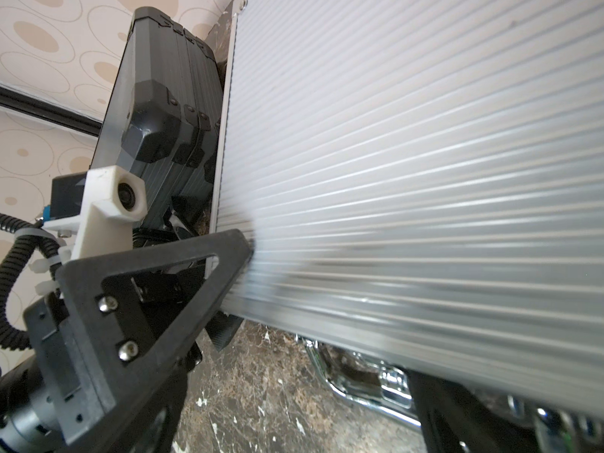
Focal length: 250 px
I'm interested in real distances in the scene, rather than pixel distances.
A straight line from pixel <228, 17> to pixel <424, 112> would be 41 cm long.
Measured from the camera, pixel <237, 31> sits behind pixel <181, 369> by 9 cm.
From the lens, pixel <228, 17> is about 37 cm away.
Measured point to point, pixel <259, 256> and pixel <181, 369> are 5 cm apart.
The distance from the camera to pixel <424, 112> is 8 cm.
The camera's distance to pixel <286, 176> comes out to 12 cm.
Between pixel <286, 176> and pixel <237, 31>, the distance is 13 cm.
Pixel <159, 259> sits 12 cm from the camera.
